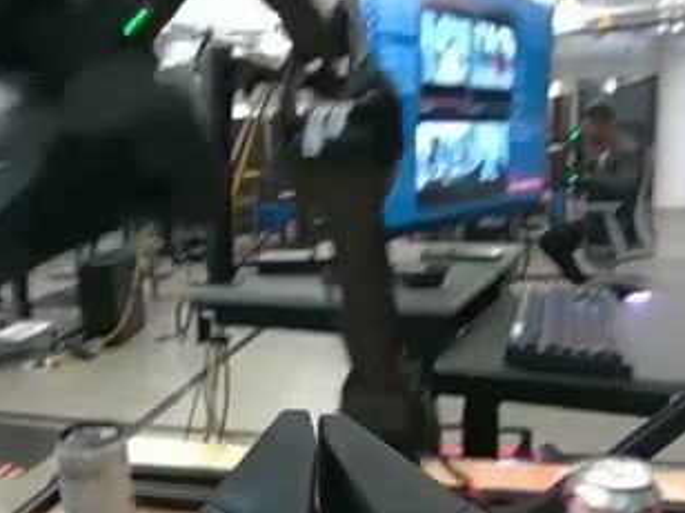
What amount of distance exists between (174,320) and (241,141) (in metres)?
3.818

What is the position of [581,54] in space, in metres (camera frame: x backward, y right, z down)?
(-5.118, 1.550, -1.325)

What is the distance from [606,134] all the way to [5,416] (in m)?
3.607

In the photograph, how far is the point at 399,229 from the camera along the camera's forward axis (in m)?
1.084

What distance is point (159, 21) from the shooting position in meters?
0.287

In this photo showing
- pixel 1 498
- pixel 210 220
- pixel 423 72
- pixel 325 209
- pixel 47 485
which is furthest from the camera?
pixel 1 498

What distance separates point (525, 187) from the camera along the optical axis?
1474 mm

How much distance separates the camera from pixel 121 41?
0.267m

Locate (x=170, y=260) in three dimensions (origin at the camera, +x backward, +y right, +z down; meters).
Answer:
(-5.609, -1.375, 0.035)

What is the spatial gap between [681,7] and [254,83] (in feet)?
15.094

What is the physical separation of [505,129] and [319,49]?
0.926 meters

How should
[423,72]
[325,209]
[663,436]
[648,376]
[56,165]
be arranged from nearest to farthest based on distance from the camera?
[56,165], [325,209], [663,436], [648,376], [423,72]

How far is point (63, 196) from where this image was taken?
9.16 inches

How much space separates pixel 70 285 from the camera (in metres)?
4.974

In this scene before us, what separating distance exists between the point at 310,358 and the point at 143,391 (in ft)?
3.515

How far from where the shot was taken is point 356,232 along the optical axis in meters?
0.569

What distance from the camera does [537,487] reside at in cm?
74.1

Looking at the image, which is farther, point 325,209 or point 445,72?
point 445,72

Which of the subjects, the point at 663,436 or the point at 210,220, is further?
the point at 663,436

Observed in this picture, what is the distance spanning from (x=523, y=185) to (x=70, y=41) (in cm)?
128.7

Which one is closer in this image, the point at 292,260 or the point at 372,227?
the point at 372,227

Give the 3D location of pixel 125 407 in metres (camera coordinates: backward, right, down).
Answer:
(-3.320, -1.044, 0.725)

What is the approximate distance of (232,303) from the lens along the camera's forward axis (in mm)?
1159
